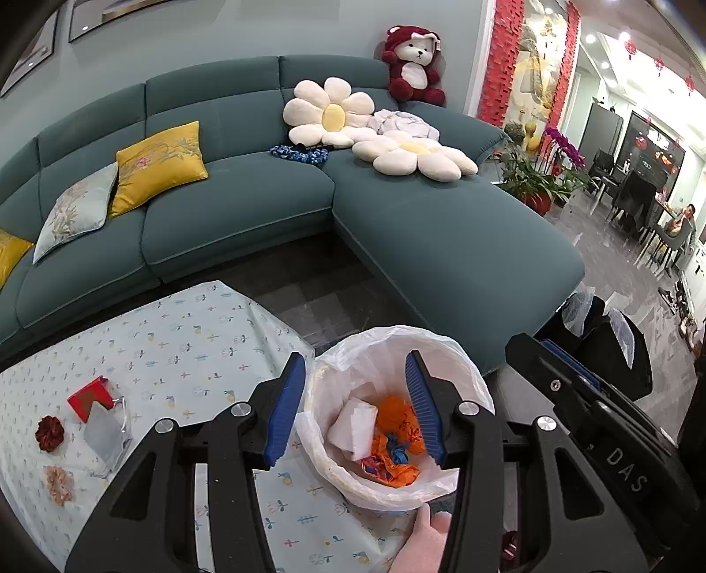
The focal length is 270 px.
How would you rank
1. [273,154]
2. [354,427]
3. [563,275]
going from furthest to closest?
[273,154] → [563,275] → [354,427]

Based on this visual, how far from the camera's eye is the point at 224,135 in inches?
40.12

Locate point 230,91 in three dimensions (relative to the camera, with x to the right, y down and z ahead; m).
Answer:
(-0.611, -0.964, 0.987)

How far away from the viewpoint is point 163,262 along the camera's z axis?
70.6 centimetres

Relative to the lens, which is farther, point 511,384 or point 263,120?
point 263,120

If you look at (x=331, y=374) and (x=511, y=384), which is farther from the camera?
(x=511, y=384)

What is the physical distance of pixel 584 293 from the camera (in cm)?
74.6

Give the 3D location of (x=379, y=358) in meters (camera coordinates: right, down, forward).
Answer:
(0.040, 0.112, 0.413)

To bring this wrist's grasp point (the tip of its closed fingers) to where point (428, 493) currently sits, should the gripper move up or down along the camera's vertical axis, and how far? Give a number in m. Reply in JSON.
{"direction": "down", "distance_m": 0.199}

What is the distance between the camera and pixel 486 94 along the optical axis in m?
1.26

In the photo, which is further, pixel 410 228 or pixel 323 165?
pixel 323 165

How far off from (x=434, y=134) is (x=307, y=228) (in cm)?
88.6

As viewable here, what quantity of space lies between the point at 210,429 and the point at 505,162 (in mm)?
1861

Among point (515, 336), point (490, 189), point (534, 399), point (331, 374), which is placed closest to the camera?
point (515, 336)

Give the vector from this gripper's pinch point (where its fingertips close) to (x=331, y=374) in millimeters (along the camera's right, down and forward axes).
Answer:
(-31, 86, 226)

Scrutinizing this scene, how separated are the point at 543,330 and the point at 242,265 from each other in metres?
1.24

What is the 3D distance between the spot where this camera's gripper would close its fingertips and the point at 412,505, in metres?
0.24

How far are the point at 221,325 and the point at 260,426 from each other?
0.38 metres

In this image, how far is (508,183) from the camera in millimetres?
1451

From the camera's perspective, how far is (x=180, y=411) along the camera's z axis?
0.965 ft

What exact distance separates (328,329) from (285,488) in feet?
2.34

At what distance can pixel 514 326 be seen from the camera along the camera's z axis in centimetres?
54.2

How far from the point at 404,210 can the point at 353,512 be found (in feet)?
2.40

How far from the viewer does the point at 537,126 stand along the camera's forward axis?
1700mm

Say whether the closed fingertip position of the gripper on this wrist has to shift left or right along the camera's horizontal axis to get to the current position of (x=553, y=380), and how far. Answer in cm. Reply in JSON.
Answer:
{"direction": "right", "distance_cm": 8.9}

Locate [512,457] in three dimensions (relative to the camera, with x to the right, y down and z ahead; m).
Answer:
(0.052, 0.057, 0.065)

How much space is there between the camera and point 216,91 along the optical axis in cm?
94.5
